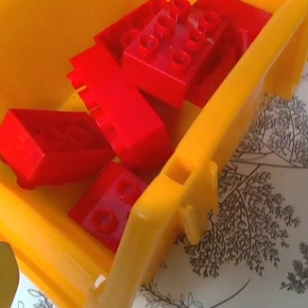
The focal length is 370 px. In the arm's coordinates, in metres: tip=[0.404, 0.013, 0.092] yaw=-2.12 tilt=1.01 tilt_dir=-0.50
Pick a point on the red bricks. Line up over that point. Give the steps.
Red bricks: pixel (145, 70)
Spot straight below the gripper: (213, 296)
Gap right in the picture ≈ -0.023 m
Gap up in the picture ≈ 0.084 m
Picture right, in the arm's axes = (cos(yaw), sin(yaw)) = (cos(-2.12), sin(-2.12)) = (-0.522, -0.853)
Picture up, in the arm's axes = (-sin(yaw), cos(yaw)) = (0.853, -0.522)
Move = gap right × picture right + gap up × picture up = -0.023 × (-0.522, -0.853) + 0.084 × (0.853, -0.522) = (0.084, -0.024) m
New position = tip + move = (0.404, 0.013) + (0.084, -0.024) = (0.488, -0.011) m
Length of the move = √(0.084² + (-0.024)²) = 0.087 m
Already lined up (within 0.02 m)? 0.087 ≥ 0.02, so no
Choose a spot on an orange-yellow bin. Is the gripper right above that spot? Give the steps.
Orange-yellow bin: pixel (32, 13)
Spot straight below the gripper: (213, 296)
Gap right in the picture ≈ -0.075 m
Gap up in the picture ≈ 0.110 m
Picture right, in the arm's axes = (cos(yaw), sin(yaw)) = (cos(-2.12), sin(-2.12)) = (-0.522, -0.853)
Picture up, in the arm's axes = (-sin(yaw), cos(yaw)) = (0.853, -0.522)
Move = gap right × picture right + gap up × picture up = -0.075 × (-0.522, -0.853) + 0.110 × (0.853, -0.522) = (0.133, 0.007) m
New position = tip + move = (0.404, 0.013) + (0.133, 0.007) = (0.537, 0.020) m
Length of the move = √(0.133² + 0.007²) = 0.133 m
Lined up (within 0.02 m)? 0.133 ≥ 0.02, so no
